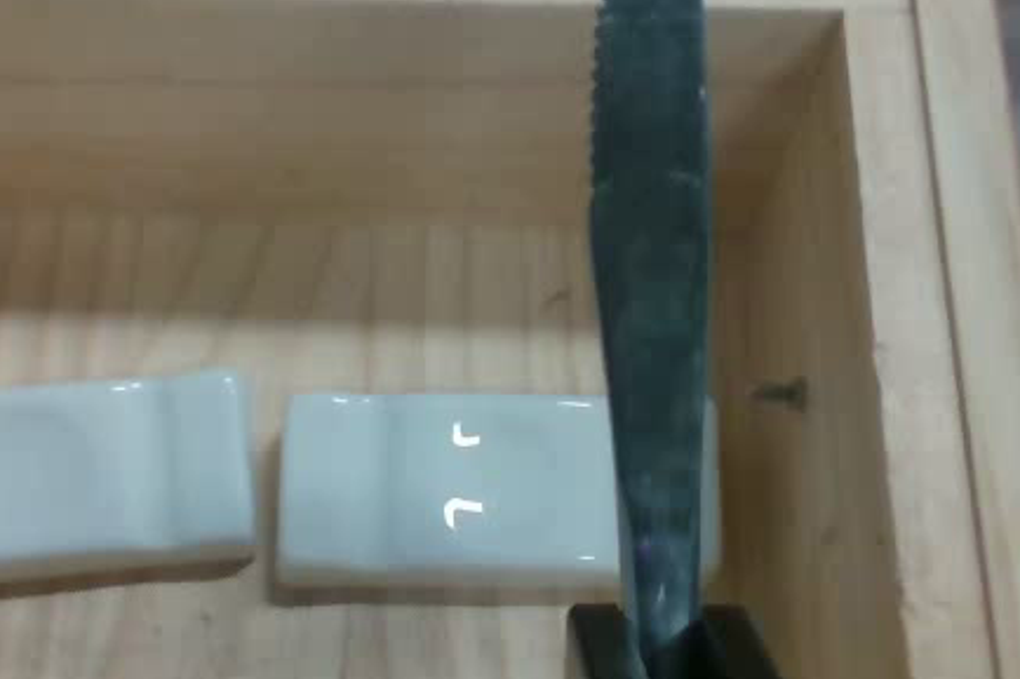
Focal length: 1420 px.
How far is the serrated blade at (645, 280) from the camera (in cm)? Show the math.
Physical span ≈ 1.4 cm
Edge pixels: (595, 280), (708, 280)
Span in the image = 708 − 595 = 113 px
Depth = focal length × physical span / span in the image = 1420 × 1.4 / 113 = 17.6 cm
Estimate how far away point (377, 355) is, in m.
0.36
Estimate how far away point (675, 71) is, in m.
0.17
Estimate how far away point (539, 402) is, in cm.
33.7
